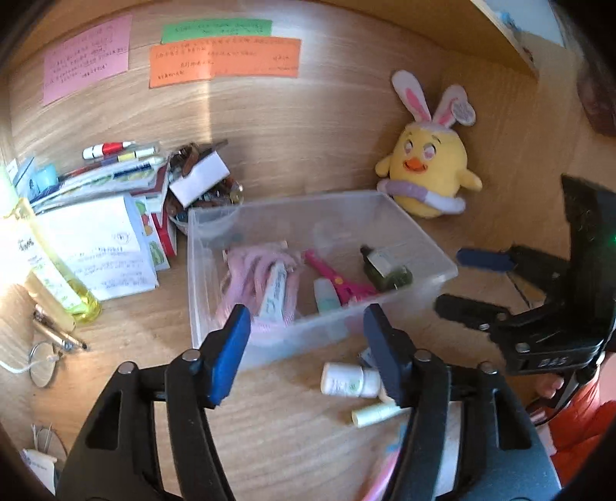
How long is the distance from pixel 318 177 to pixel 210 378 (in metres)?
0.36

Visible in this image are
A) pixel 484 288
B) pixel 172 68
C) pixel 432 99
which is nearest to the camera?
pixel 172 68

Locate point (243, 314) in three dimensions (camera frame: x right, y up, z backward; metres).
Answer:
(-0.030, -0.028, -0.102)

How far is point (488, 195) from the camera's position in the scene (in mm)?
346

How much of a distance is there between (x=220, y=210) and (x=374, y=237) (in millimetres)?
209

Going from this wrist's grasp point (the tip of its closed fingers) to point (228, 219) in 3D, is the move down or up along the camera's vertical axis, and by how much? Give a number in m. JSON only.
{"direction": "up", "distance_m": 0.072}

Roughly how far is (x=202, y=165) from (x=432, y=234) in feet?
1.23

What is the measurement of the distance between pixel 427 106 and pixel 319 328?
40.5 cm

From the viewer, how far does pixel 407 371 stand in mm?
69

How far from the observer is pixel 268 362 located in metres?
0.20

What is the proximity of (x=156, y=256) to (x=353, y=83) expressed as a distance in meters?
0.36

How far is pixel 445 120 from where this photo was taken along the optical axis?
1.089 ft

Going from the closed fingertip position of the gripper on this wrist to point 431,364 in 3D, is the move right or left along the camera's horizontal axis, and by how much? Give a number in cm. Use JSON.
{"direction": "right", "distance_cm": 4.2}

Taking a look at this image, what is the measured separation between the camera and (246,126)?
0.904 feet

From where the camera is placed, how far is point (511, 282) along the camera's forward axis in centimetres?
31.7

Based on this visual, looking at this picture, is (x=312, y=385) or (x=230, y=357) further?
(x=312, y=385)

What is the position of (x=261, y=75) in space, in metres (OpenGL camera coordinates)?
(-0.062, 0.227, -0.240)

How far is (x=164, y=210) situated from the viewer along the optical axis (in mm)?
245

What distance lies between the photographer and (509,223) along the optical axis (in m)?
0.32

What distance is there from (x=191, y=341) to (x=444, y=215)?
48.7cm

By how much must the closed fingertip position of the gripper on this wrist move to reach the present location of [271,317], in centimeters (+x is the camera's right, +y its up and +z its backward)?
(-3.0, -1.5, -4.8)

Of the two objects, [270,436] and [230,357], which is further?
[270,436]

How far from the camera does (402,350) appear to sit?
0.08 meters

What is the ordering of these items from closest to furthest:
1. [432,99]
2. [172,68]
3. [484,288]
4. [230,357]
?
1. [230,357]
2. [172,68]
3. [484,288]
4. [432,99]

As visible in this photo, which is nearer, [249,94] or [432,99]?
[249,94]

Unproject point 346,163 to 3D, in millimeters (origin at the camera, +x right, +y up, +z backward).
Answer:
(64, 154, -394)

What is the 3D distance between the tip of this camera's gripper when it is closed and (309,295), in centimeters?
14.6
